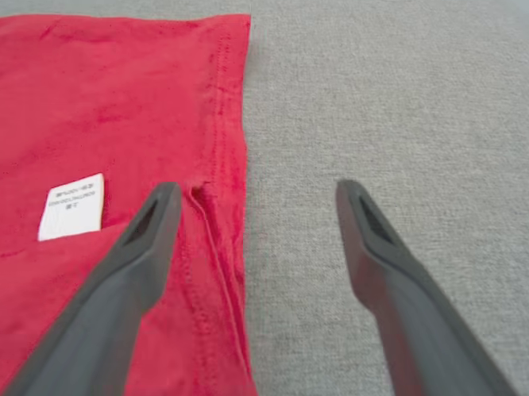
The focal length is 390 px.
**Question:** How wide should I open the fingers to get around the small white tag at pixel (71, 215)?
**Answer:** Around 0.028 m, I'd say.

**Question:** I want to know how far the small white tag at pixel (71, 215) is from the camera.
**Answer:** The small white tag at pixel (71, 215) sits about 0.173 m away.

